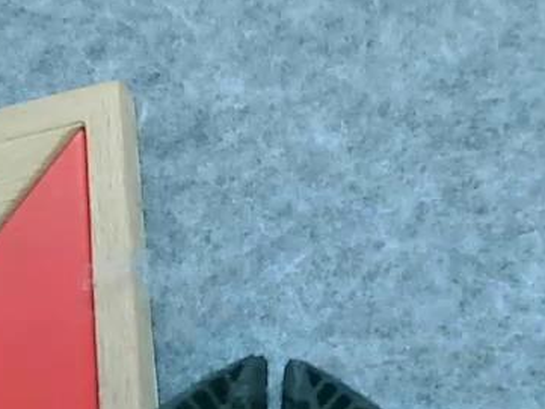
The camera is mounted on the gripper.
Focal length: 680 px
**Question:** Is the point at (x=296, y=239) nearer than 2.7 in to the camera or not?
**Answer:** no

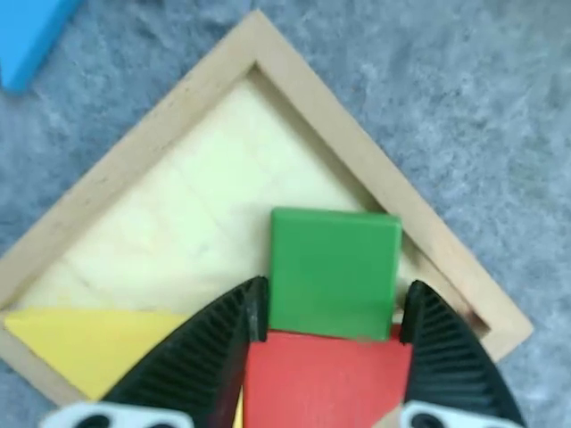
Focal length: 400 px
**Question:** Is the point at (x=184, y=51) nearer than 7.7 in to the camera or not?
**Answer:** yes

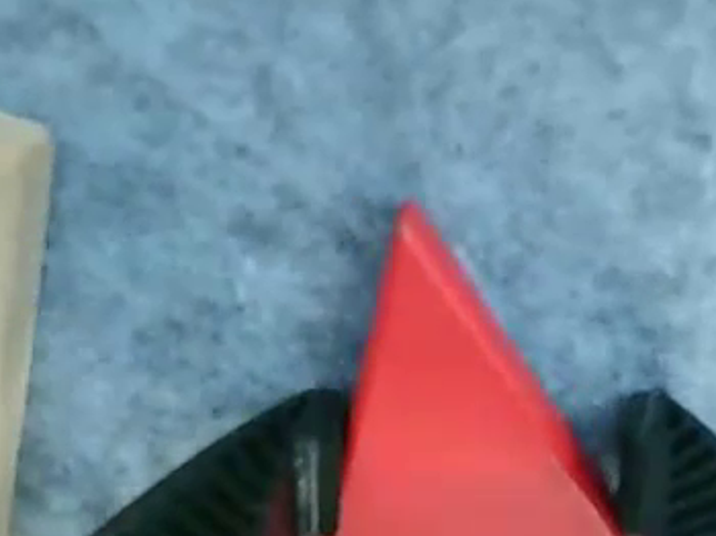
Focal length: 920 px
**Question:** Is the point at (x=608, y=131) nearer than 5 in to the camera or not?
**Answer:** yes

